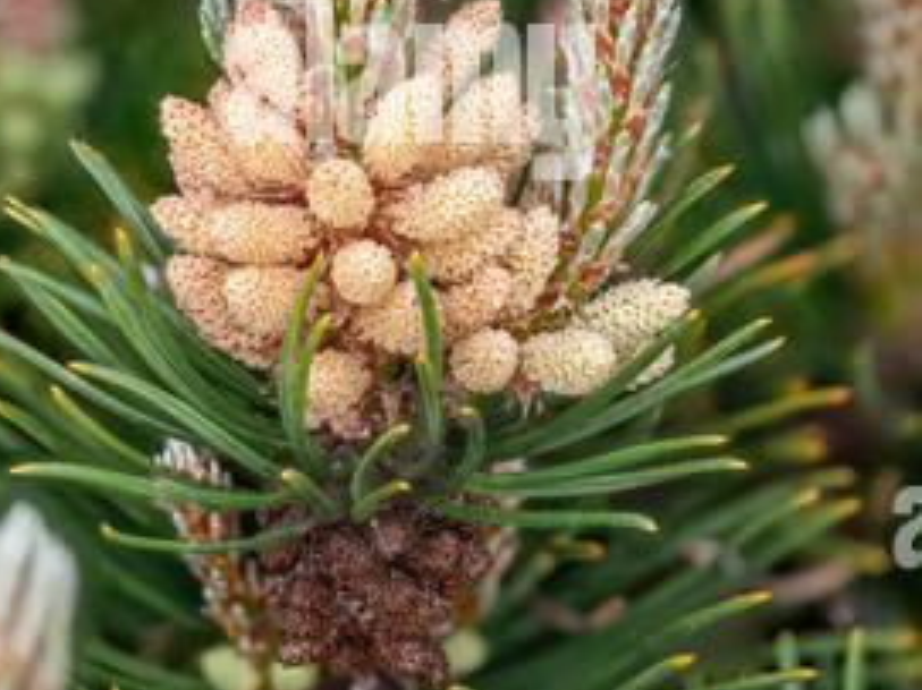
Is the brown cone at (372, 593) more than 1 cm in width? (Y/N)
Y.
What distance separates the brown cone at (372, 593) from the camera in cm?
38.1 cm.
